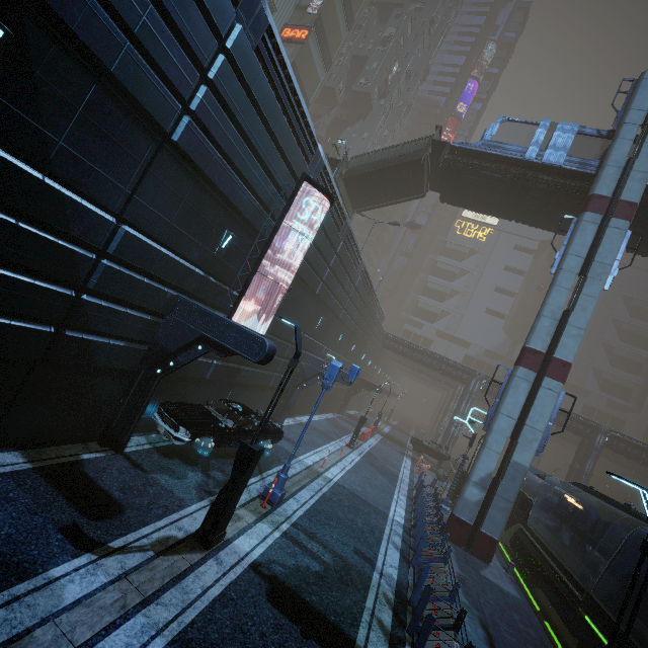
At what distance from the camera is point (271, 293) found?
1517 centimetres

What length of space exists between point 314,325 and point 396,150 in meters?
13.8

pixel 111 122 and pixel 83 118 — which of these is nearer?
pixel 83 118

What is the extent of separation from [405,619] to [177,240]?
12.1 meters

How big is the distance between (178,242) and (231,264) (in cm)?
256

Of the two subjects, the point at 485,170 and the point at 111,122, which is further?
the point at 485,170

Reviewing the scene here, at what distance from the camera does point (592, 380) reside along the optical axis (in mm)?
70938

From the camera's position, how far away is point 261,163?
36.2 ft

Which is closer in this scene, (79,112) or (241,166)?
(79,112)

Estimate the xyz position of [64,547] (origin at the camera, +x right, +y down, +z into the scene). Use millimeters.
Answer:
(-4759, 4091, 5938)

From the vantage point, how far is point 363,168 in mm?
23281

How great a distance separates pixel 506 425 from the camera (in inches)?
623

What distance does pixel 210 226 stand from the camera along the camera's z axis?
10320mm

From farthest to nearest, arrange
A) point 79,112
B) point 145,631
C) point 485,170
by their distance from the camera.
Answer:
point 485,170
point 79,112
point 145,631

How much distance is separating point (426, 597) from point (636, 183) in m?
21.3

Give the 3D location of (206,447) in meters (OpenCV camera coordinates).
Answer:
(-3.69, 3.84, 10.12)

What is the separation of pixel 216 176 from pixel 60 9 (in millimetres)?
4382

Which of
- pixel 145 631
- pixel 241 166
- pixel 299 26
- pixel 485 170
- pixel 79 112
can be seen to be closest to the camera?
pixel 145 631

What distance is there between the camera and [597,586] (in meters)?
10.2

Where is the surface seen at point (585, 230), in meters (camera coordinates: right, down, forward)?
(13.61, -4.87, 16.84)

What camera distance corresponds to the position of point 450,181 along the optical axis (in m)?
22.9

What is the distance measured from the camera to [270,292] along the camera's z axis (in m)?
15.1

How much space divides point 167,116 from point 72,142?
7.14ft
